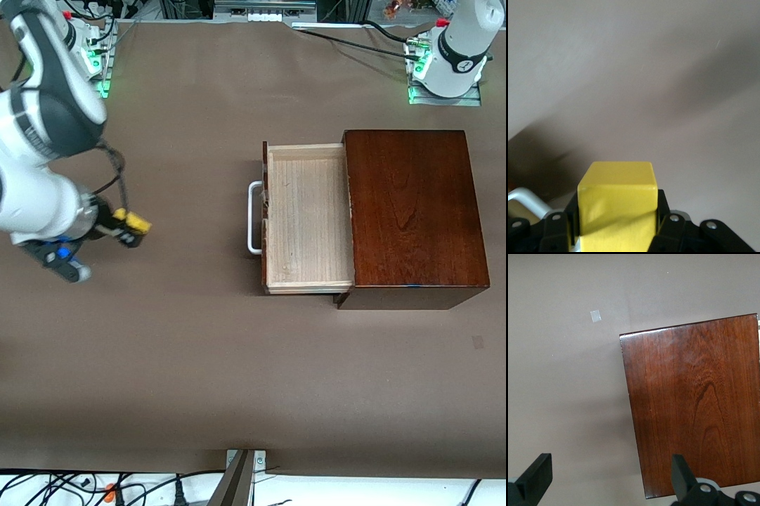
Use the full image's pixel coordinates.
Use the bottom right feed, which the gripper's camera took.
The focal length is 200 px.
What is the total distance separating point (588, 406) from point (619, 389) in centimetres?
10.5

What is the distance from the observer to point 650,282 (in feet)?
1.831

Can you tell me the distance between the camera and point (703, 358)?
38.5 cm

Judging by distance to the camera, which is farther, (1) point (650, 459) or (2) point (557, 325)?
(2) point (557, 325)

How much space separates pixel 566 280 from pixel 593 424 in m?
0.416

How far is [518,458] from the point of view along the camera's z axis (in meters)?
0.612

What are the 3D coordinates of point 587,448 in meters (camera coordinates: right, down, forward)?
(-0.144, 0.212, 0.619)

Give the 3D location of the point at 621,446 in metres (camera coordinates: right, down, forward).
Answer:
(-0.038, 0.203, 0.624)

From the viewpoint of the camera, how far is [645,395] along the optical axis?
15.28 inches

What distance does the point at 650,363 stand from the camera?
1.247 ft

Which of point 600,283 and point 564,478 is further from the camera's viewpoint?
point 564,478

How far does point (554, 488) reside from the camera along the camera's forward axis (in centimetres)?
63.3

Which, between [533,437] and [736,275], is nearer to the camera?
[736,275]

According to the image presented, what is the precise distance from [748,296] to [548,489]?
0.831 m

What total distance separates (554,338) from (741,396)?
48.7 centimetres

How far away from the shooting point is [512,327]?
555 millimetres

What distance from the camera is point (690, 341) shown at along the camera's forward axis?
37.8cm
